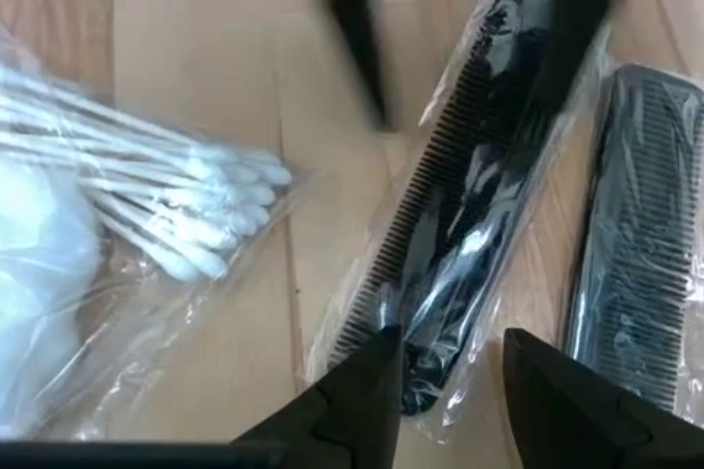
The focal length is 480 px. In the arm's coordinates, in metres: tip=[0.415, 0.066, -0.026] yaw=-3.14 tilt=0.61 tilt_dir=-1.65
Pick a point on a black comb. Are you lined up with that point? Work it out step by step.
Black comb: at (433, 271)
Where the gripper would land, going straight down: (452, 347)
Offset right in the picture ≈ -0.005 m
Offset up in the picture ≈ 0.017 m
Picture right, in the arm's axes = (cos(yaw), sin(yaw)) = (cos(-3.14), sin(-3.14)) = (-1.000, -0.002)
Picture up, in the arm's axes = (-sin(yaw), cos(yaw)) = (0.002, -1.000)
Move = offset right * picture right + offset up * picture up = -0.005 * (-1.000, -0.002) + 0.017 * (0.002, -1.000) = (0.005, -0.017) m
New position = tip + move = (0.415, 0.066) + (0.005, -0.017) = (0.420, 0.049) m
Length of the move = sqrt(0.005^2 + (-0.017)^2) = 0.018 m
Lined up (within 0.02 m)? 0.018 < 0.02, so yes
